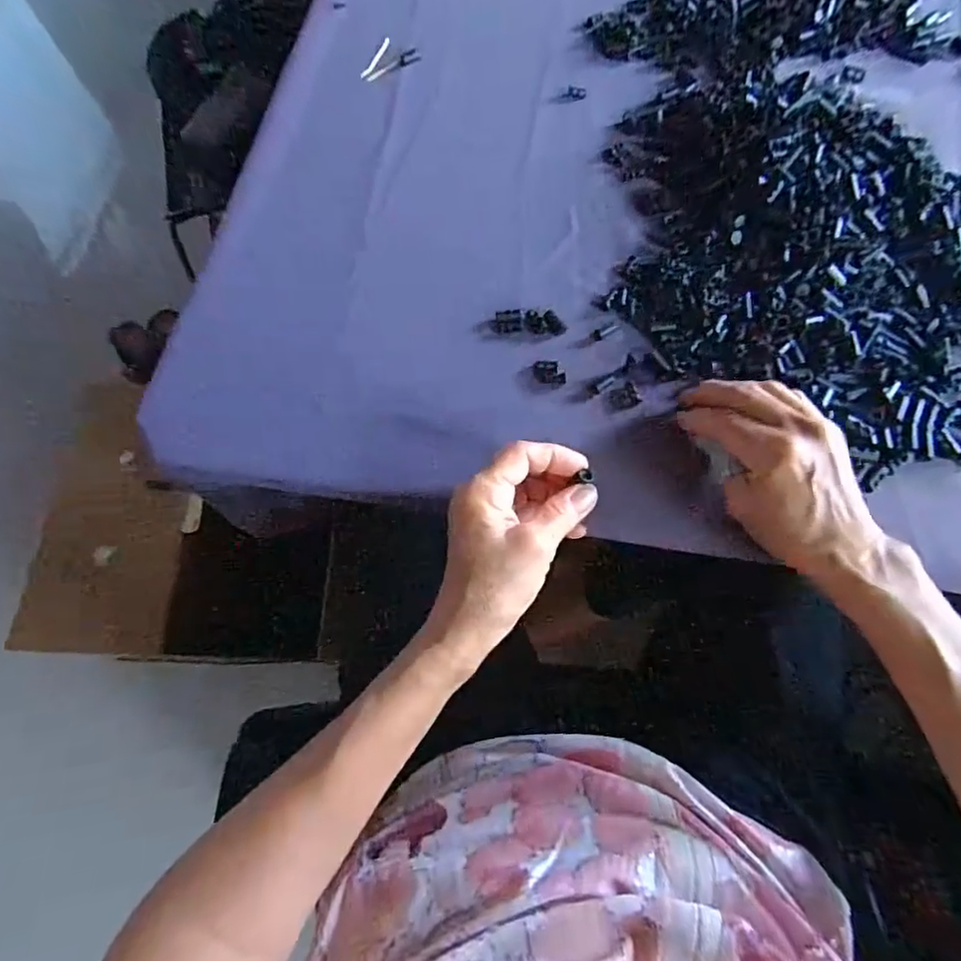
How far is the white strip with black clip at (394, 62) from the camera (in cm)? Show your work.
Edge pixels: (360, 76), (418, 52)
True size ≈ 5.8 cm
Size in pixels = √((418 − 360)² + (76 − 52)²) = 63 px
Focal length ≈ 570 px
Depth = focal length × true size / size in pixels = 570 × 5.8 / 63 = 52.5 cm
